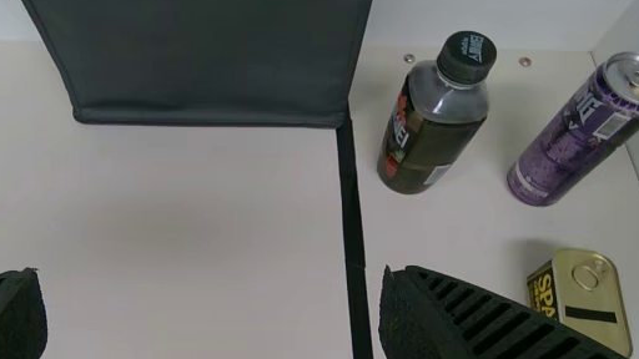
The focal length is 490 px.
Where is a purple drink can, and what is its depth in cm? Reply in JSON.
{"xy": [579, 134], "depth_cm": 41.1}
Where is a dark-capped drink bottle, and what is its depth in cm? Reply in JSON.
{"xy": [436, 126], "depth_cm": 40.7}
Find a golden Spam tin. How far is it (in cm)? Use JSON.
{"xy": [584, 302], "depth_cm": 41.3}
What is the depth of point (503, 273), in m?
0.48
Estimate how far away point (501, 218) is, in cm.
50.2
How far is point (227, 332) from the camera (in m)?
0.45
